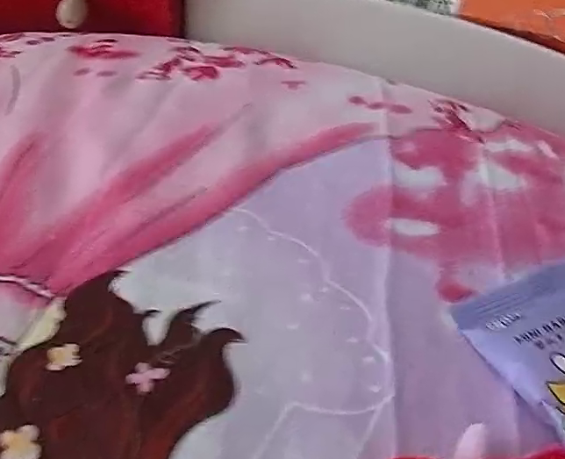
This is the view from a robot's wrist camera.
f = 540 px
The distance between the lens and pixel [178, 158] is 22.7 centimetres.
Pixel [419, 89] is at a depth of 32.5 centimetres.
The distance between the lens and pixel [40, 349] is 15.4 centimetres.
